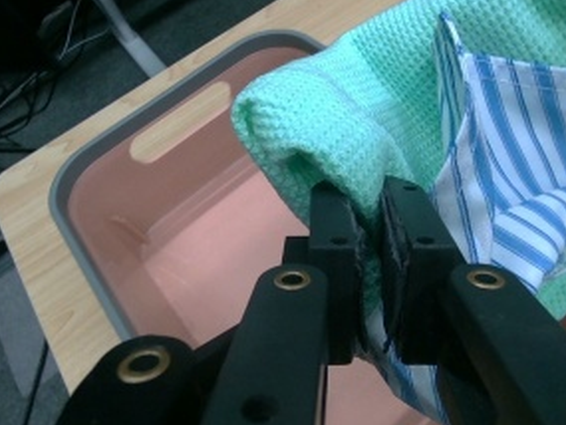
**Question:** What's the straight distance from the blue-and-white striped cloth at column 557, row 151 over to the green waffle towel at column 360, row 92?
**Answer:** about 5.9cm

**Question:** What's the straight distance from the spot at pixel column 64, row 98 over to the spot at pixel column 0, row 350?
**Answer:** about 91.6cm

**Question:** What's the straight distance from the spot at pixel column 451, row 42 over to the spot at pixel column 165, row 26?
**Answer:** about 182.3cm

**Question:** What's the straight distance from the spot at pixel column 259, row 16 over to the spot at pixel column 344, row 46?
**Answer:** about 38.4cm

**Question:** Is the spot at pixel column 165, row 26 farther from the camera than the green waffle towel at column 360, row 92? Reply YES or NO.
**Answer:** YES

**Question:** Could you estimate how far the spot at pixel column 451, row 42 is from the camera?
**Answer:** about 11.3cm

